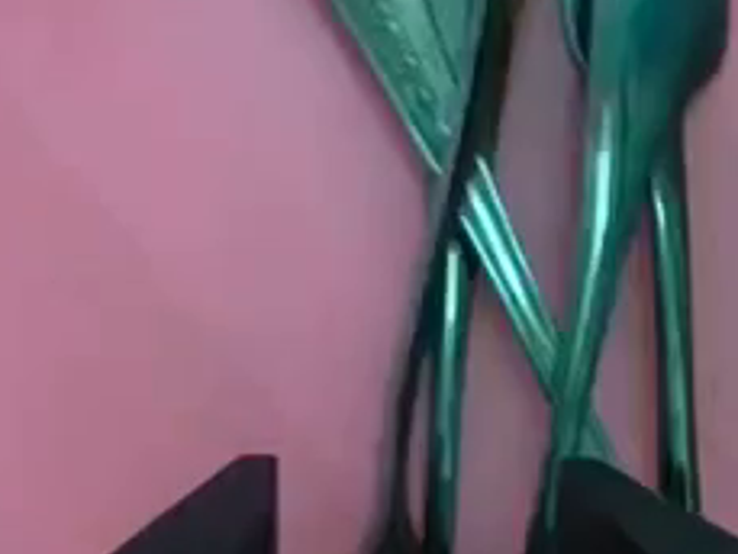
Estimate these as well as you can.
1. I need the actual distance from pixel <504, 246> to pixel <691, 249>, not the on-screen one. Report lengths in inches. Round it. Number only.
1
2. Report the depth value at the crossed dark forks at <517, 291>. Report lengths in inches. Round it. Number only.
6
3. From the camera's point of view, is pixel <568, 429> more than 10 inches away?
No.
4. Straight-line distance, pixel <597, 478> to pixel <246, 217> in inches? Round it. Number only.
3
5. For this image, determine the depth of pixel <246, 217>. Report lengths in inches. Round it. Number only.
6
